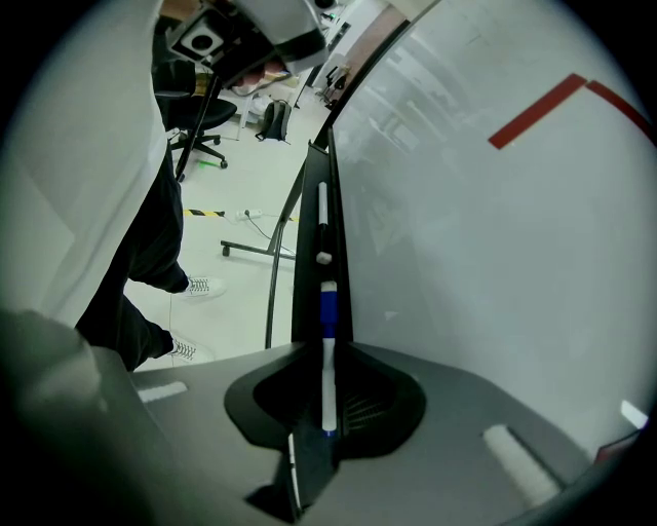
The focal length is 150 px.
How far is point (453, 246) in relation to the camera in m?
0.06

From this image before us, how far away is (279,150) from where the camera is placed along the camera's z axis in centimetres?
147.3

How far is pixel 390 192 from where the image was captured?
0.11 metres

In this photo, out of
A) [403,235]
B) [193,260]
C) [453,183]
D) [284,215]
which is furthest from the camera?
[193,260]

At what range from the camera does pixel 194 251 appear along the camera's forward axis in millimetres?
790

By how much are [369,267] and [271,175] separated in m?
1.53

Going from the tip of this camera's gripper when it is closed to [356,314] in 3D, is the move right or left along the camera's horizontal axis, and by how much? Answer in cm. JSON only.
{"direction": "right", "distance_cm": 2.9}

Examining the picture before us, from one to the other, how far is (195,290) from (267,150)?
60.80 inches

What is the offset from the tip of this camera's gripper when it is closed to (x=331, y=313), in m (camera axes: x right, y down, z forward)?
(0.009, -0.012, 0.013)

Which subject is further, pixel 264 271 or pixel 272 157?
pixel 272 157

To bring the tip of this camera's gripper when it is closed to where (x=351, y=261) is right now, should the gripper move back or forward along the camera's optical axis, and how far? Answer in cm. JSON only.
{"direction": "forward", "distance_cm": 3.1}

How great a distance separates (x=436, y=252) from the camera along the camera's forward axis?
0.07 meters

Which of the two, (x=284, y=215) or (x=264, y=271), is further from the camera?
(x=264, y=271)

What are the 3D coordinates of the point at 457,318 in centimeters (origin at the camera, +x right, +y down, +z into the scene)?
(5.8, 2.6, 5.6)

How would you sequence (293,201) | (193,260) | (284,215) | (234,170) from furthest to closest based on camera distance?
(234,170), (193,260), (284,215), (293,201)

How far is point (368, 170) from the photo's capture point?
142mm

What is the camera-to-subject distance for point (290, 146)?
1.58 meters

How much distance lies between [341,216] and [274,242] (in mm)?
761

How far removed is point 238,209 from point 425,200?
49.18 inches

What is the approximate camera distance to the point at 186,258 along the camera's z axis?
75.2 centimetres

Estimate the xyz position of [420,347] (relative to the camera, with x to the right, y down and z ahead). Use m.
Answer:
(0.047, 0.045, 0.067)

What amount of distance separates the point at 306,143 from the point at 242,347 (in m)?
2.27

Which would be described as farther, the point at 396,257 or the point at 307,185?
the point at 307,185

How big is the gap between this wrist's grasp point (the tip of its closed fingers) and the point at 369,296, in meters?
0.05

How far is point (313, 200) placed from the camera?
0.17 m

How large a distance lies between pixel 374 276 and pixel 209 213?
1245mm

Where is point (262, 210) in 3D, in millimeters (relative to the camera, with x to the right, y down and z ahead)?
(-516, -400, 1112)
